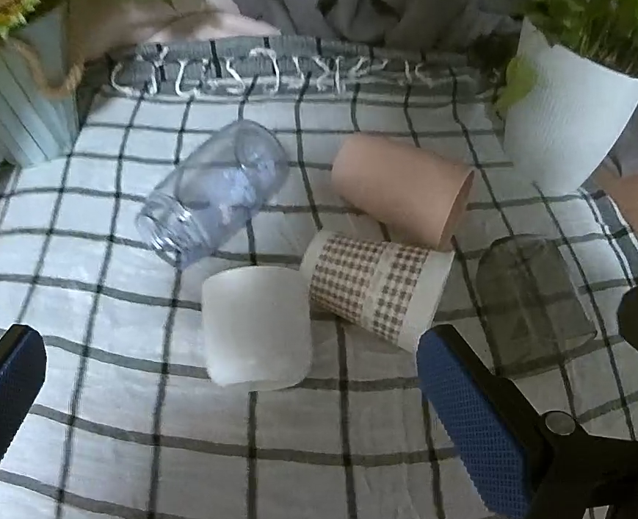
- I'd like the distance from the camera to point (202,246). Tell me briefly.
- Point (202,246) lies at roughly 318 mm from the camera.
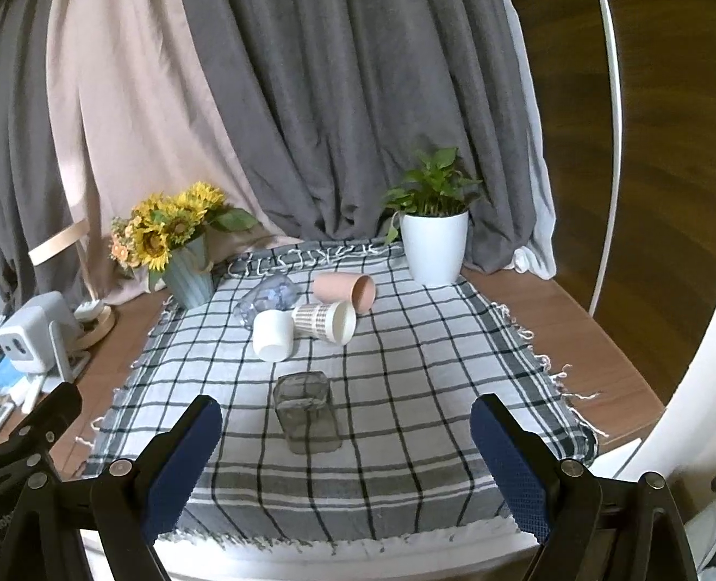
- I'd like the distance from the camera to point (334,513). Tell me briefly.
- Point (334,513) lies at roughly 313 mm from the camera.
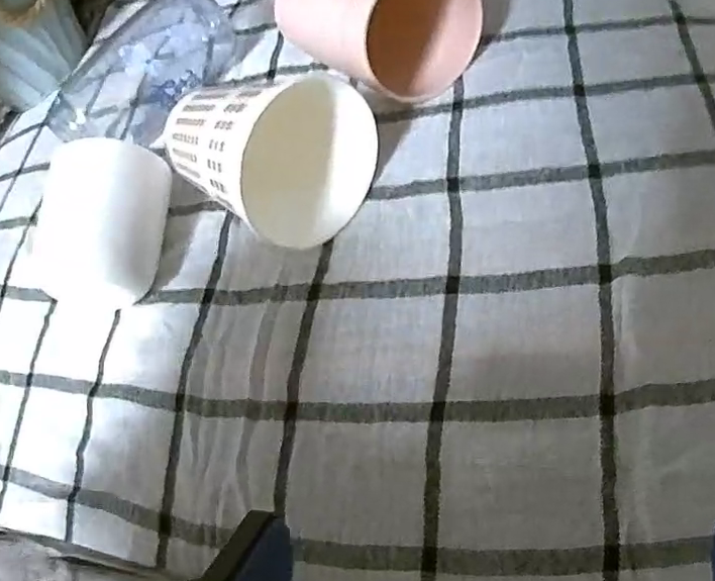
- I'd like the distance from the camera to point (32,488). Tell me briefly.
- Point (32,488) lies at roughly 269 mm from the camera.
